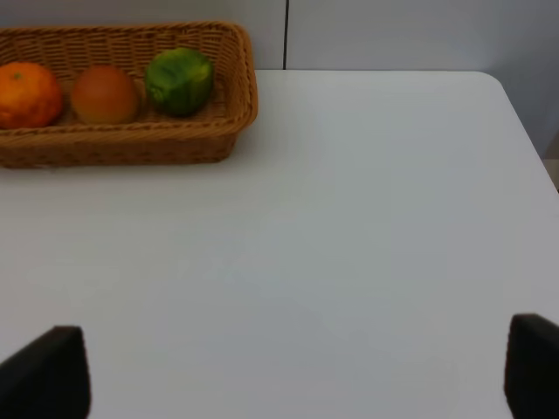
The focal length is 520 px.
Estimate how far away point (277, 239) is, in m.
0.472
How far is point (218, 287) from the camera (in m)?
0.436
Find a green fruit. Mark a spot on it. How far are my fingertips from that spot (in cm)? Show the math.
Where the fingertips would meet: pixel (298, 348), depth: about 12.0 cm
Green fruit: pixel (179, 74), depth: about 51.5 cm
Ahead = object depth - fingertip depth = 51.5 - 12.0 = 39.5 cm
Right of the fingertips: about -10.0 cm
Down from the fingertips: about -16.6 cm
Total distance = sqrt(ahead^2 + right^2 + down^2) = sqrt(39.5^2 + (-10.0)^2 + (-16.6)^2) = 44.0 cm
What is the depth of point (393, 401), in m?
0.375
